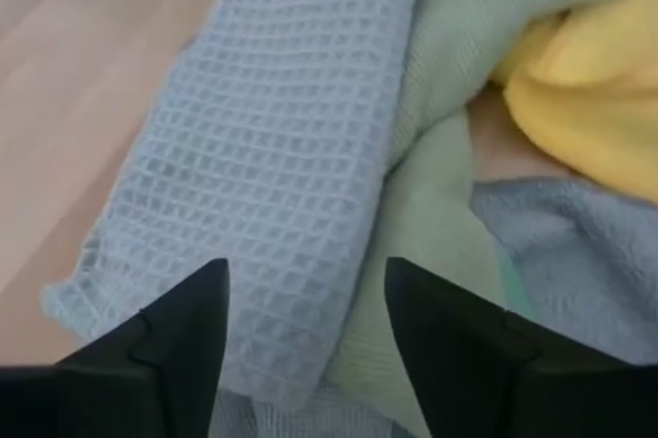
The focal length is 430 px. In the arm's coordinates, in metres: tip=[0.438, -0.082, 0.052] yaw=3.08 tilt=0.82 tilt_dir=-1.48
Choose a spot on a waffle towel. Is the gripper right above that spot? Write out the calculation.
Waffle towel: pixel (281, 190)
Where the gripper would land: (316, 299)
Offset right in the image ≈ -0.010 m
Offset up in the image ≈ 0.039 m
Image right, in the arm's axes = (cos(yaw), sin(yaw)) = (cos(3.08), sin(3.08)) = (-0.998, 0.062)
Image up, in the arm's axes = (-sin(yaw), cos(yaw)) = (-0.062, -0.998)
Move = offset right × image right + offset up × image up = -0.010 × (-0.998, 0.062) + 0.039 × (-0.062, -0.998) = (0.008, -0.040) m
Target = tip + move = (0.438, -0.082) + (0.008, -0.040) = (0.446, -0.122) m
Length of the move = √(0.008² + (-0.040)²) = 0.041 m
Lined up (within 0.02 m)? 0.041 ≥ 0.02, so no
